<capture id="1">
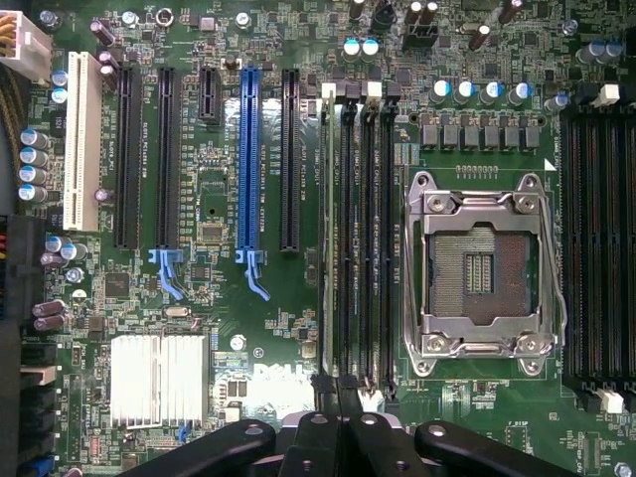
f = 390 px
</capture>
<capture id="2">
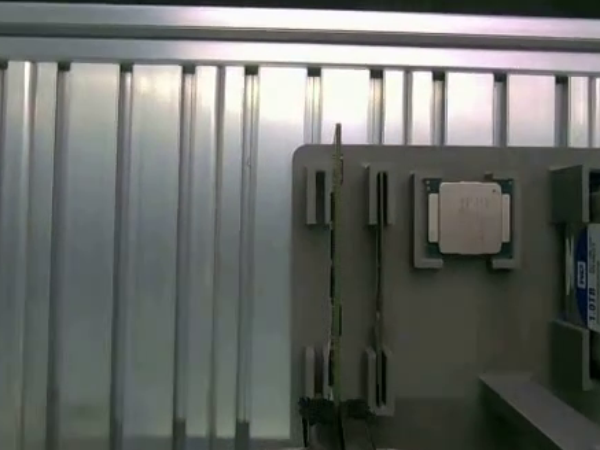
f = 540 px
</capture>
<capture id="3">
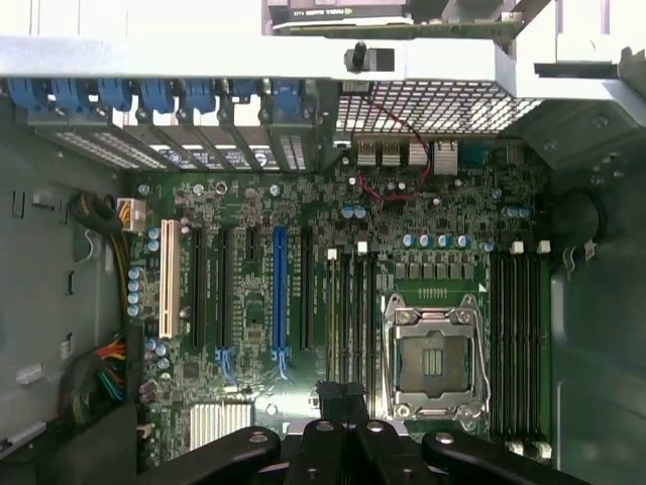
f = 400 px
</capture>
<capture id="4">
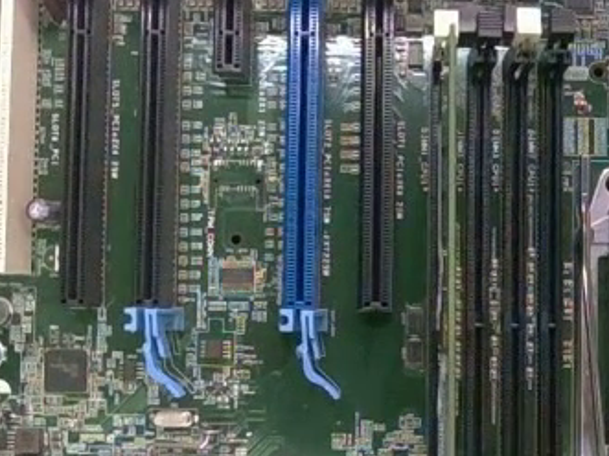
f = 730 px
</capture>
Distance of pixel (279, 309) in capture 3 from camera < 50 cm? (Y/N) Y
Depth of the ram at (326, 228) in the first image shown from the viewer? 19.6 cm
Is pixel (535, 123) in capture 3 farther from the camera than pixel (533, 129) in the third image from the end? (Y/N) N
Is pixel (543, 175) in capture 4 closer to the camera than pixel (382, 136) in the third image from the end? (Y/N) Y
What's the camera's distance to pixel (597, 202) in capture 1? 19.9 cm
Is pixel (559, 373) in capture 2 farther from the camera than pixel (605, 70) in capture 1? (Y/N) Y
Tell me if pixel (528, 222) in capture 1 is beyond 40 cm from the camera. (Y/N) N
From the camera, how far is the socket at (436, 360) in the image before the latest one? 30.0 cm
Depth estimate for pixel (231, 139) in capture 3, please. 22.6 cm
